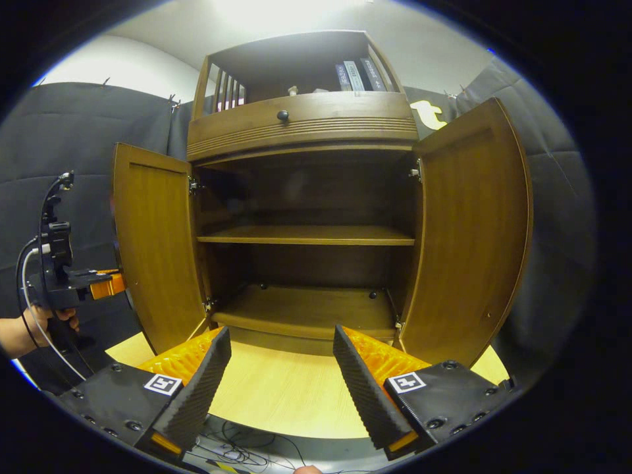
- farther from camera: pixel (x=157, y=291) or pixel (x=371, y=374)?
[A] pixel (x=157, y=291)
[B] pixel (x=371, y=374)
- [A] pixel (x=157, y=291)
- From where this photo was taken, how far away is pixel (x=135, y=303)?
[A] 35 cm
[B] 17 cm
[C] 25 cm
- [C] 25 cm
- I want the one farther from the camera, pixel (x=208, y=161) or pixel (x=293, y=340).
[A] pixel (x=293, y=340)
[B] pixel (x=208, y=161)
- [A] pixel (x=293, y=340)
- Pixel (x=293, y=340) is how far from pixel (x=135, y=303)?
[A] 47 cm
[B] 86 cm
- [A] 47 cm
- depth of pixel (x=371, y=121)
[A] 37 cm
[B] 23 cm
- [A] 37 cm
